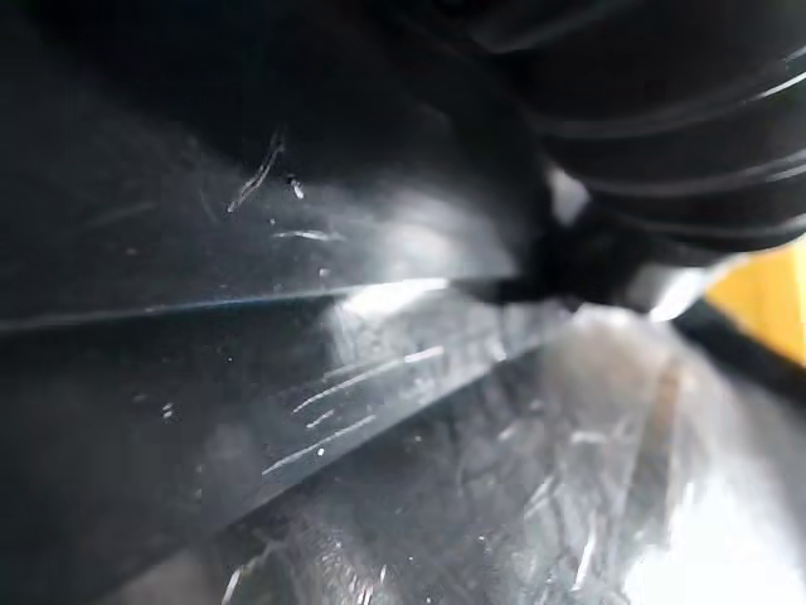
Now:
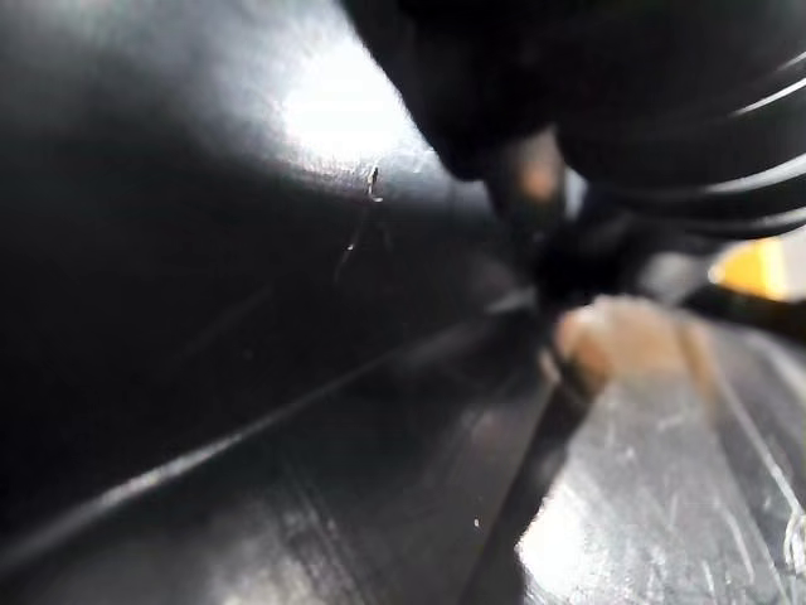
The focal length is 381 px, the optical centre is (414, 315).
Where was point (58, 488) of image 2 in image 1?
on the gripper
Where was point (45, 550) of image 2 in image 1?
on the gripper
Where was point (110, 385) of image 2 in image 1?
on the gripper
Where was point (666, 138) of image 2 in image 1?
on the gripper
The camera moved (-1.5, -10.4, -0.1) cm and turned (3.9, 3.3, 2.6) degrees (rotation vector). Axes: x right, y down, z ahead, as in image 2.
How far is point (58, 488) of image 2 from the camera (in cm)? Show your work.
Same point in image 1: it moves with the camera, so can't triangulate
Estimated depth ≈ 4.3 cm
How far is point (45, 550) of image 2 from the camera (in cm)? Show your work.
Same point in image 1: it moves with the camera, so can't triangulate
Estimated depth ≈ 4.1 cm
